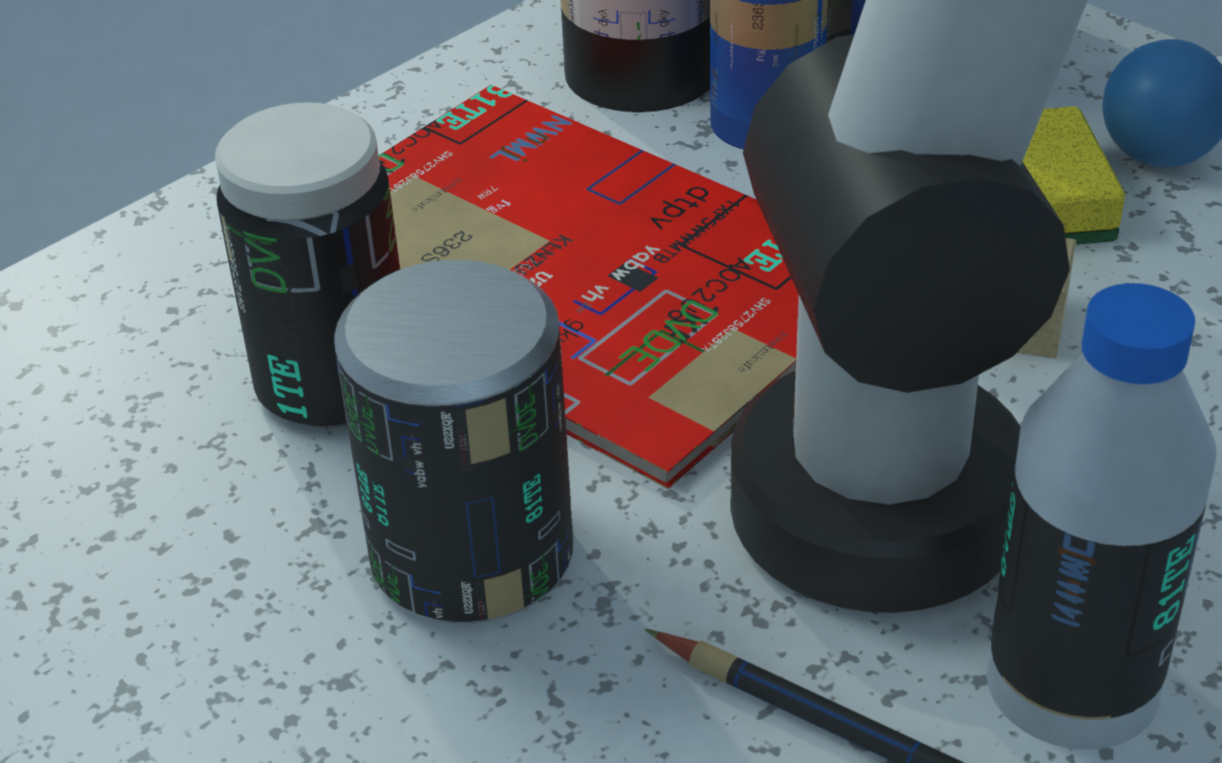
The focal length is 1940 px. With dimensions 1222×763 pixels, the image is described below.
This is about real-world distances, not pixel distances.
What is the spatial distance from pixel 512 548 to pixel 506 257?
0.202 meters

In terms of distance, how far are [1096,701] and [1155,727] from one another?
3.5 cm

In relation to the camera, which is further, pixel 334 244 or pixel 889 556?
pixel 334 244

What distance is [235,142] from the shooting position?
71.1 cm

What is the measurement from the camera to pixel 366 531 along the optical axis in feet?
2.233

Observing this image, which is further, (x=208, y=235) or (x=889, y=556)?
(x=208, y=235)

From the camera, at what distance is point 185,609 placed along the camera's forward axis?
0.692 meters

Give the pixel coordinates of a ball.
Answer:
(1165, 103)

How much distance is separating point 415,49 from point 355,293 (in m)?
2.160

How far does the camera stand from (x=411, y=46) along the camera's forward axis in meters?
2.832

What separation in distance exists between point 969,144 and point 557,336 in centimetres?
14.7

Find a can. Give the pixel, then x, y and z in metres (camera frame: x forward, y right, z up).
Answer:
(458, 438), at (0.621, -0.049, -0.018)

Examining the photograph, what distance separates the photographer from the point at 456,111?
3.016 feet

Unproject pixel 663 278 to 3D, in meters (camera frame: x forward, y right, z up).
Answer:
(0.815, 0.022, 0.043)

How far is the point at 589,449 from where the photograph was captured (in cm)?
74.9

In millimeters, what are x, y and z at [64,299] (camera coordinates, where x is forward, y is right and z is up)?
(833, -234, 35)

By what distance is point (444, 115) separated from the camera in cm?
91.6

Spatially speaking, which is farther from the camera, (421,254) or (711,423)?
(421,254)

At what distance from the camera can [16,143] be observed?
2.668 meters
